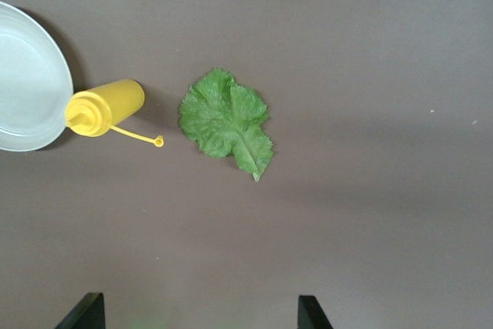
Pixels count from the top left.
### Rotate the picture 90 degrees clockwise. Does the crinkly green lettuce leaf end up above or below the yellow squeeze bottle at <104, 107>?
below

### Seen from the camera, in which direction would pushing the yellow squeeze bottle at <104, 107> sideways first bring it nearer to the crinkly green lettuce leaf: right or left?
right

